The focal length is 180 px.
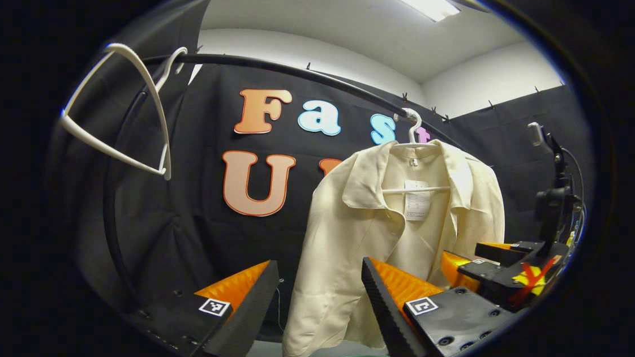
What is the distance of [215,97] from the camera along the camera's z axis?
0.734m

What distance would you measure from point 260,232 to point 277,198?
0.594 ft

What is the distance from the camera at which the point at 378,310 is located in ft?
0.255

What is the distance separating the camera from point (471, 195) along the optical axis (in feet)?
0.708

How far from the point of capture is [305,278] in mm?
272

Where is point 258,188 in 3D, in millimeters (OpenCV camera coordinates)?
(-248, 46, 738)

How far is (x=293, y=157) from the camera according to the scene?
797 mm

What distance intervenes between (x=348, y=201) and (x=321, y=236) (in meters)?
0.083

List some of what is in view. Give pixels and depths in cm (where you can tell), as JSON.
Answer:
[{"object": "empty white hanger", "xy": [122, 111]}, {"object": "black stand", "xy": [552, 199]}, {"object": "black rail", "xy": [299, 71], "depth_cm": 24.2}]

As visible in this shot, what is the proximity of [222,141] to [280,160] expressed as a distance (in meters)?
0.291

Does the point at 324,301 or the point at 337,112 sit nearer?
the point at 324,301

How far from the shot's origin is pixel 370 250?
0.292 m

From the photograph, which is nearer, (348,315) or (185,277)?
(348,315)

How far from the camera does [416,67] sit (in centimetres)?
175.6

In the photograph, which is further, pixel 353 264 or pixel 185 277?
pixel 185 277

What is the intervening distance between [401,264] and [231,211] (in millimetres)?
679

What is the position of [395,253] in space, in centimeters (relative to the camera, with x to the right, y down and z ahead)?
(13.8, 15.0, 27.3)

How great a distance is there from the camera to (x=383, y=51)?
157.7 centimetres
